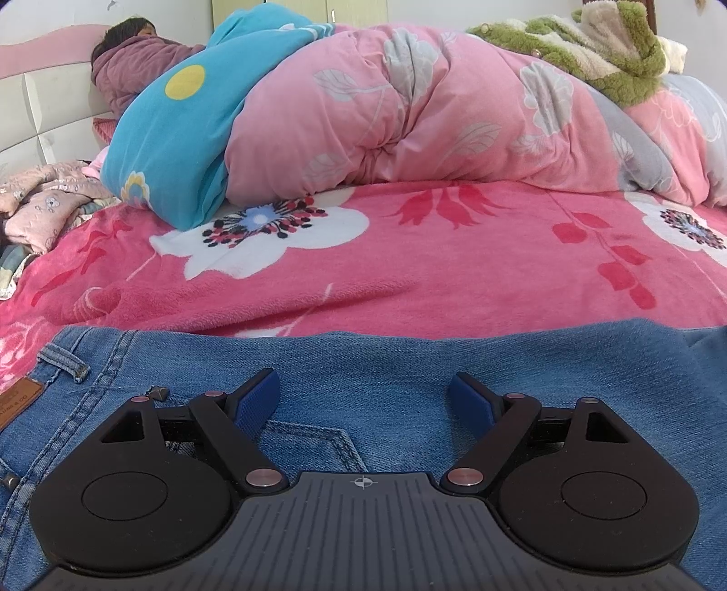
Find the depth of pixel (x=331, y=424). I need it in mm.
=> roughly 128 millimetres
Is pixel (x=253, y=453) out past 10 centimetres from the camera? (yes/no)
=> no
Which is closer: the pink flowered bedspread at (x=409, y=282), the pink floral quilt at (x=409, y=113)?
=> the pink flowered bedspread
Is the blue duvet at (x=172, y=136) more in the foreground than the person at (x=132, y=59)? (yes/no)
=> yes
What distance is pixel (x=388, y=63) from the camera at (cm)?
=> roughly 33.5 centimetres
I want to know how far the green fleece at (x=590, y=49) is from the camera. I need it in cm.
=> roughly 32.4 centimetres
